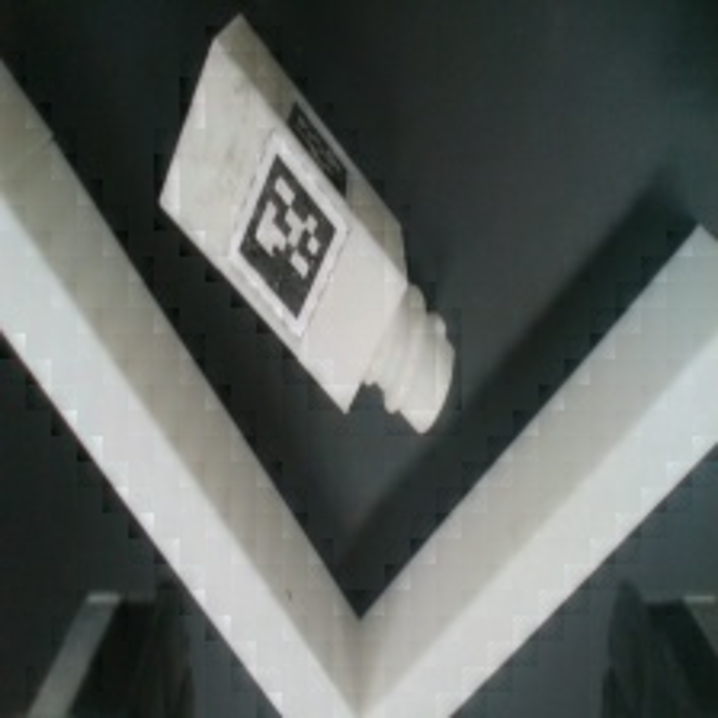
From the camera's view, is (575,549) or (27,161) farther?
(575,549)

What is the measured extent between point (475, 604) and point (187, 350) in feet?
0.365

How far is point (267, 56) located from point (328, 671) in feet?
0.390

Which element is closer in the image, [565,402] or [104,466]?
[104,466]

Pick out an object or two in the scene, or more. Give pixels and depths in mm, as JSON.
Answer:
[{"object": "L-shaped bar", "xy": [129, 386], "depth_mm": 150}]

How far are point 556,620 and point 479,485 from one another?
2.19 inches

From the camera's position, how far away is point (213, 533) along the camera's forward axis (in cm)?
16.4

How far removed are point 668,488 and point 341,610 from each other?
0.118 metres

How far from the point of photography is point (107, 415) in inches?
6.00

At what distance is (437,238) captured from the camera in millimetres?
170

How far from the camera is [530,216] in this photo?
0.551 ft

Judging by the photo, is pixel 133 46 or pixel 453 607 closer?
pixel 133 46

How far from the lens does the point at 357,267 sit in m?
0.141

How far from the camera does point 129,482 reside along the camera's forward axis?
0.158 m

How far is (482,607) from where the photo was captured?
0.174 m

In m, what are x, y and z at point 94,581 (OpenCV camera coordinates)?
(-0.109, 0.052, 0.206)

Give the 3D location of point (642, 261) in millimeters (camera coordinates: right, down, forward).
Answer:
(95, -18, 173)

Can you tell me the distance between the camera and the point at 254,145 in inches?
5.23
